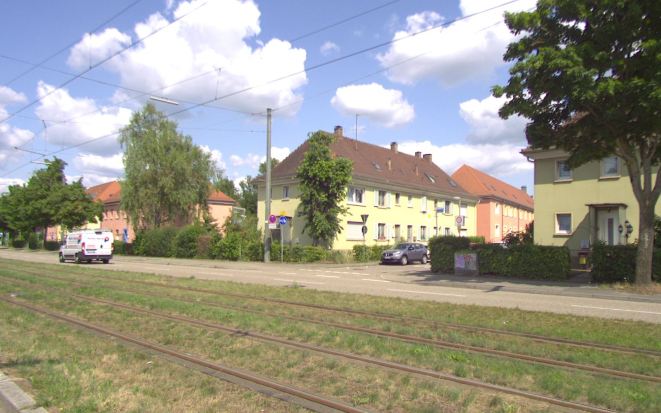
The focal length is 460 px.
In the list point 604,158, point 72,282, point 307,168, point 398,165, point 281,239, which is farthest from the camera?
point 398,165

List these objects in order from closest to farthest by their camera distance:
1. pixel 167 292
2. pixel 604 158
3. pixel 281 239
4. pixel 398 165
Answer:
pixel 167 292 → pixel 604 158 → pixel 281 239 → pixel 398 165

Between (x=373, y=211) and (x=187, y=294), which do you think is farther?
(x=373, y=211)

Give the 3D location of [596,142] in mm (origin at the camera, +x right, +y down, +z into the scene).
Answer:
(9471, -2234, 15917)

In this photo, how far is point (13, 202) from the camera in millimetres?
76213

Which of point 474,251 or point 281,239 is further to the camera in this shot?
point 281,239

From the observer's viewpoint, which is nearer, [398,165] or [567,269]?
[567,269]

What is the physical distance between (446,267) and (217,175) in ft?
110

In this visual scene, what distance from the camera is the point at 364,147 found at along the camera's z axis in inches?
1688

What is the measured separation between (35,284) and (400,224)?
101 feet

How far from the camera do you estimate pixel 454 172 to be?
62.0m

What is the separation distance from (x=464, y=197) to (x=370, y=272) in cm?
3152

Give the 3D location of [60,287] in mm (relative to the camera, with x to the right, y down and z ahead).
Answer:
(-7889, 2322, 13639)

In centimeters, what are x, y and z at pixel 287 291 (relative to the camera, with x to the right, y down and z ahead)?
(-117, 224, 1236)

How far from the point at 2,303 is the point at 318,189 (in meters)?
22.8

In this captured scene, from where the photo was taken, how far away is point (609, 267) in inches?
683

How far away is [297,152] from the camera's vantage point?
130 ft

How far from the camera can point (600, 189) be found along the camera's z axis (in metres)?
22.5

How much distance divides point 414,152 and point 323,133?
69.6 ft

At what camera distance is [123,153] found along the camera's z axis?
48824 millimetres

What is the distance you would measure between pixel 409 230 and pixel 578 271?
24.3 meters

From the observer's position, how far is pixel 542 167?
2464 centimetres

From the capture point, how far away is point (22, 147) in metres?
21.8
